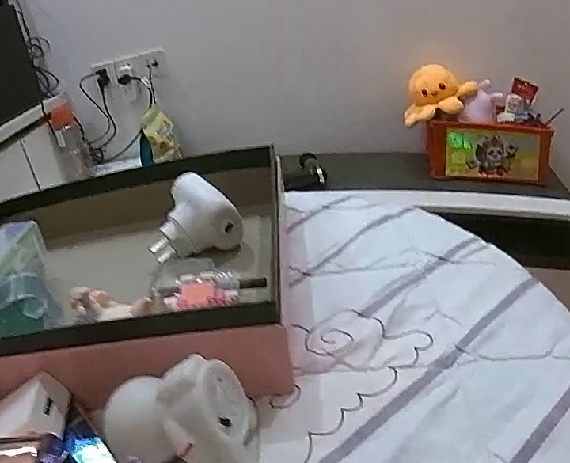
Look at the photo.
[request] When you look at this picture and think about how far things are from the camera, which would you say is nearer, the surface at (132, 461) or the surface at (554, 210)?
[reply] Looks like the surface at (132, 461).
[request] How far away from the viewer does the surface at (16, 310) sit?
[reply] I'd say 265 millimeters.
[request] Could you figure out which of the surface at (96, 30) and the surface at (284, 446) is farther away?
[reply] The surface at (96, 30) is deeper.
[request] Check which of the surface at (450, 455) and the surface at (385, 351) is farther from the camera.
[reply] The farther one is the surface at (385, 351).
